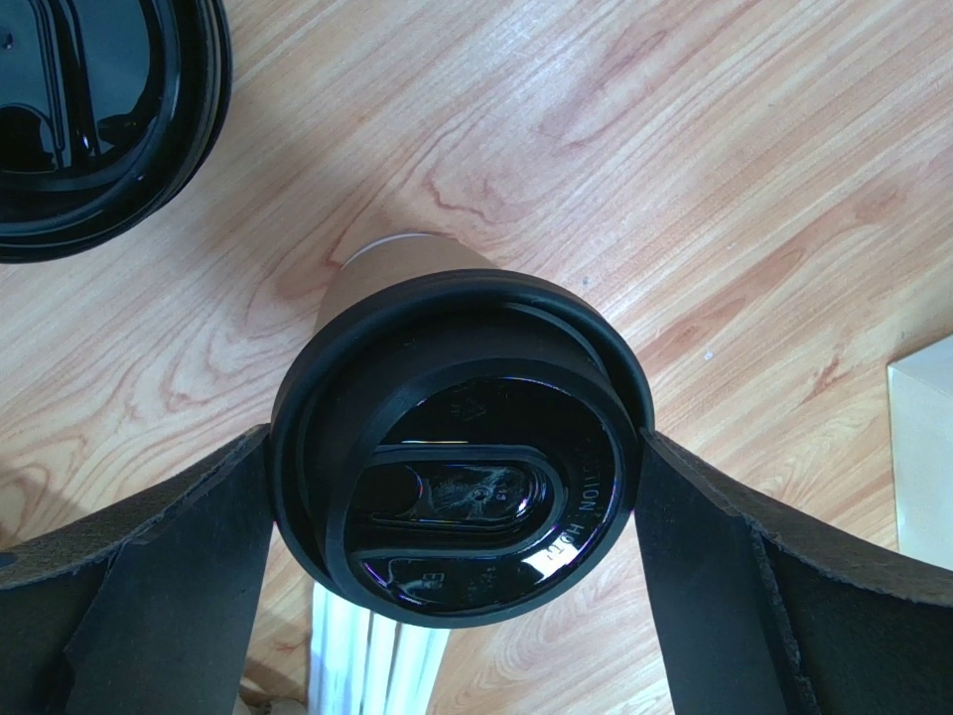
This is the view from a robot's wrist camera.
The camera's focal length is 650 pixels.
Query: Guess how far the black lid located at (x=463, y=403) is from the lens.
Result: 124 mm
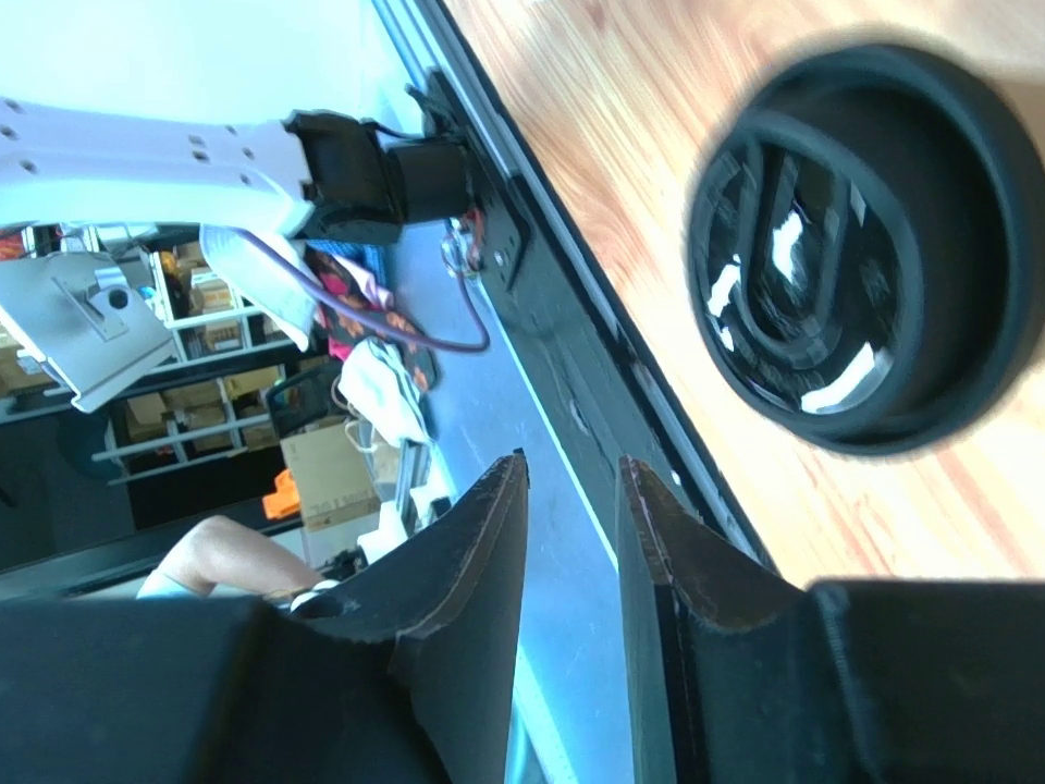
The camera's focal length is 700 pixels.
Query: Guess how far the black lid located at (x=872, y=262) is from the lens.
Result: 126 mm
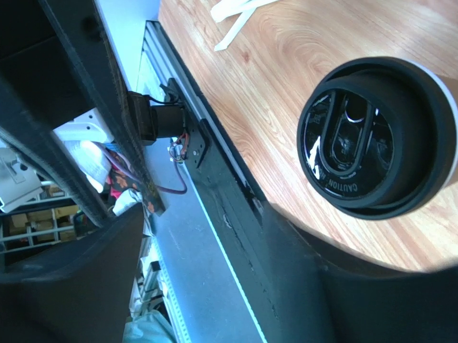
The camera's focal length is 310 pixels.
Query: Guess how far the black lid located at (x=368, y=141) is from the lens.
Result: 153 mm
